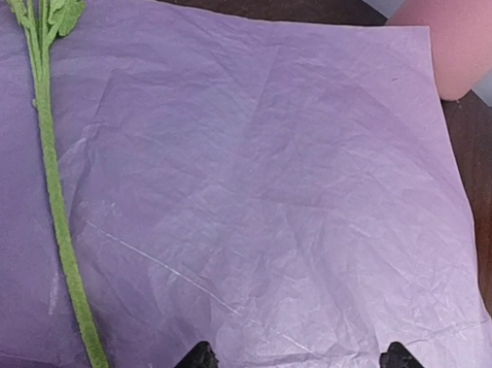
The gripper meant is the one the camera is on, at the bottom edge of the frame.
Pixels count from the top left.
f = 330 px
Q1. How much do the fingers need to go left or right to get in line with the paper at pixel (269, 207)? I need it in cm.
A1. Measured left/right from the fingertips, the paper at pixel (269, 207) sits 1.7 centimetres to the left.

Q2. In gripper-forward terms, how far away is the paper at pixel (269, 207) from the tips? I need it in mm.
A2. The approach depth from the fingertips to the paper at pixel (269, 207) is about 98 millimetres.

